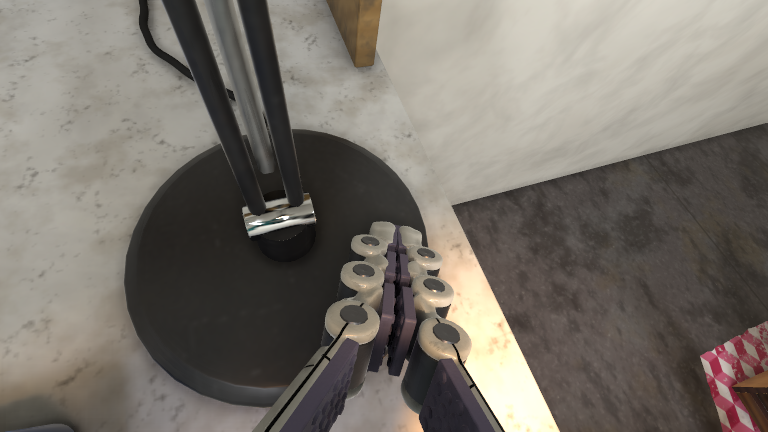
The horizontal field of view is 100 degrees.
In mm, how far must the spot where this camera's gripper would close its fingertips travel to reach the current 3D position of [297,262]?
59

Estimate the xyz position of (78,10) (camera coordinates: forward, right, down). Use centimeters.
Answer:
(26.7, -25.1, -16.9)

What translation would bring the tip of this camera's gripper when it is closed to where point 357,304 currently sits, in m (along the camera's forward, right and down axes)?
(-0.055, -0.011, 0.005)

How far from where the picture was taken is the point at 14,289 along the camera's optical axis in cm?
17.1

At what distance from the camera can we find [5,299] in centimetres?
16.9

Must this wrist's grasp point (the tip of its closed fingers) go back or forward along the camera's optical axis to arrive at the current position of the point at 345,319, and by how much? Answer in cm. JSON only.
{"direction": "back", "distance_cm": 6.3}

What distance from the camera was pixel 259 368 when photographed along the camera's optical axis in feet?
0.51

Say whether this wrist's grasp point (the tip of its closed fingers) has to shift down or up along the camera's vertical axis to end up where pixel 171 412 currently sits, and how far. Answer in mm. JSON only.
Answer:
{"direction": "down", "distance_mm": 75}

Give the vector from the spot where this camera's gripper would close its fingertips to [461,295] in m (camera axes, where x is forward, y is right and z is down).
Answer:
(0.056, 0.045, 0.030)

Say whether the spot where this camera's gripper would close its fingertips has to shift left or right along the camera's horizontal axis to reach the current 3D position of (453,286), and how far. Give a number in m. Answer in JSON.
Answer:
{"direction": "right", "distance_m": 0.041}

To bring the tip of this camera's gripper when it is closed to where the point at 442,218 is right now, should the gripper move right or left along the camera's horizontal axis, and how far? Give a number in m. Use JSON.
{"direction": "right", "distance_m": 0.037}

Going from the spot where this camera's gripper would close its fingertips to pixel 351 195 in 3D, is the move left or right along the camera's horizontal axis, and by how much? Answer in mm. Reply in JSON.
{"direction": "left", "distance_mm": 24}

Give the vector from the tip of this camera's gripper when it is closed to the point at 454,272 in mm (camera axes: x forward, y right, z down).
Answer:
(62, 42, 16)

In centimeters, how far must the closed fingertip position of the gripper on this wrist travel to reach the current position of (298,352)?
6.7

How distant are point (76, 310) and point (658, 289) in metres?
1.54

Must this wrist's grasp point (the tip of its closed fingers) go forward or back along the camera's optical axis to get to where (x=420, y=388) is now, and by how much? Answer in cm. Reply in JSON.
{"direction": "back", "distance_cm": 5.9}

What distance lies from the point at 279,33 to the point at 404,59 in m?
0.29

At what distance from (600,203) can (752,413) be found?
2.550ft

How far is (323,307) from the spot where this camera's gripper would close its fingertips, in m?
0.05

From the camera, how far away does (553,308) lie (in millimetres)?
1083
